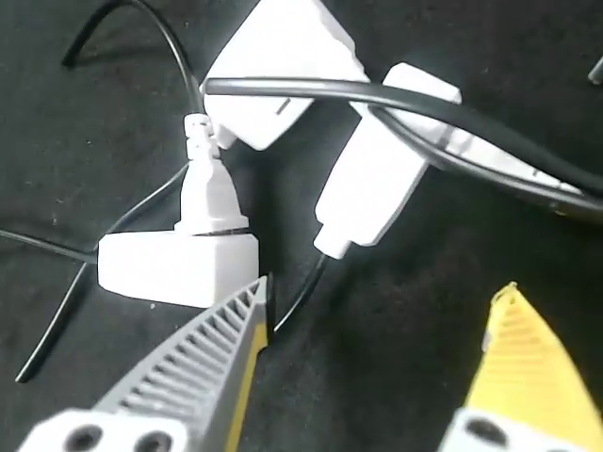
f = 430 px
I need to know if the plugged-in plug @ column 209, row 188 is closer than 30 cm to the camera. Return a boolean.
True
How far is pixel column 548, row 99 from where the picture was taken, in centimeters?
12.9
Is pixel column 342, row 158 nearer than 20 cm to the camera or not? Return a boolean.
True
Is pixel column 75, row 128 nearer the camera than pixel column 308, row 94, or is it the reverse?
pixel column 308, row 94
Estimate, in the real 3D scene, the distance from pixel column 560, row 243 to the plugged-in plug @ column 209, row 188. Use centimeters.
10.3
How far into the scene is pixel column 24, row 84, counting from the camera, in centimeters?
20.3
